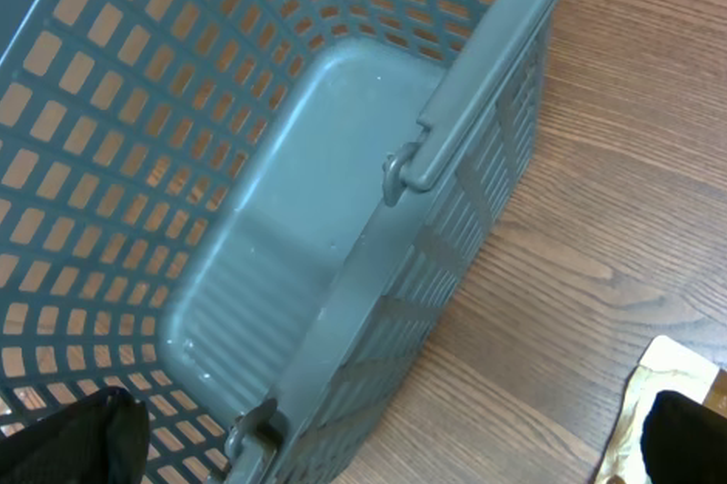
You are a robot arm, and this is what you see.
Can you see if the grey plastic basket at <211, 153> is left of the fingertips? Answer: Yes.
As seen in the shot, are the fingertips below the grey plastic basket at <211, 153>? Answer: Yes.
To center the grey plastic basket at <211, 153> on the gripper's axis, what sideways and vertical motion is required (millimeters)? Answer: 150 left, 53 down
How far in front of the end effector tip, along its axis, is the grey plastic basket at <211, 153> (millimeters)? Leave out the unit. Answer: 356
